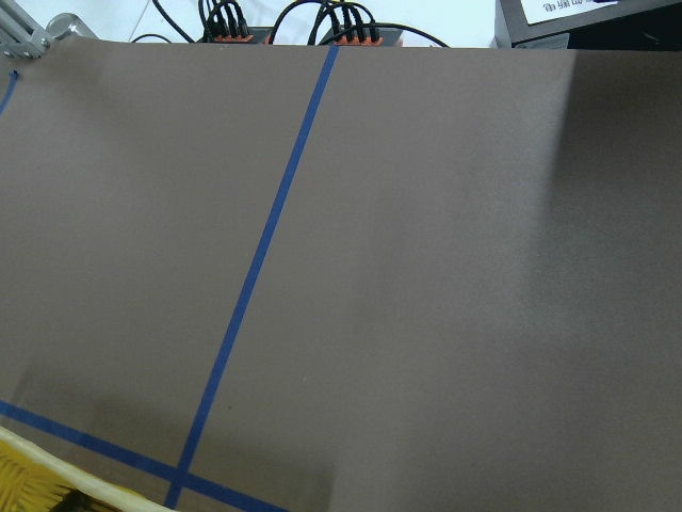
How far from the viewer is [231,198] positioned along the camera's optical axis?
1.453ft

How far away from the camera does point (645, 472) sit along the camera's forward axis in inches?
11.42

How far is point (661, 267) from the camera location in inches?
12.92

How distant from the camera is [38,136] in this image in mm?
544

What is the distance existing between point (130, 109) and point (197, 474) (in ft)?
1.22

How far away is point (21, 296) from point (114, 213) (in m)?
0.12

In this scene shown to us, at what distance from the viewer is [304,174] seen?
43.2 cm

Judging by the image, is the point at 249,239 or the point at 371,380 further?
the point at 249,239

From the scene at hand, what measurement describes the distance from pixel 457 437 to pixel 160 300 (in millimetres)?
266

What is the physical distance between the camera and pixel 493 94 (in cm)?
41.0

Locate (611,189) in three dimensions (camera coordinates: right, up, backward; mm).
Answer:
(196, 47, -356)

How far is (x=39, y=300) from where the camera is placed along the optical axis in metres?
0.46

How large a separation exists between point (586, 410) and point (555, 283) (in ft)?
0.28

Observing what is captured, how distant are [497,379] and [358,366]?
9.6 cm

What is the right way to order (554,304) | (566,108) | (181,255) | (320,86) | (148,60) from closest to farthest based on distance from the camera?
(554,304) < (566,108) < (181,255) < (320,86) < (148,60)

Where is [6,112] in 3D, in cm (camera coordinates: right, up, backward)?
(-39.3, 16.7, -57.5)

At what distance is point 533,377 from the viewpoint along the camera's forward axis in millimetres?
325

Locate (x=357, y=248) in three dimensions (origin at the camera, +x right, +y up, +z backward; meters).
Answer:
(0.013, 0.005, -0.393)

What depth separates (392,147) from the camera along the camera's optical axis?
1.370ft

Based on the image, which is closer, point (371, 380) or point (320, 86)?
point (371, 380)

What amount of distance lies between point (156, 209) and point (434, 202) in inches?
10.15

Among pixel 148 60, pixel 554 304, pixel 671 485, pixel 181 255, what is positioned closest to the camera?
pixel 671 485
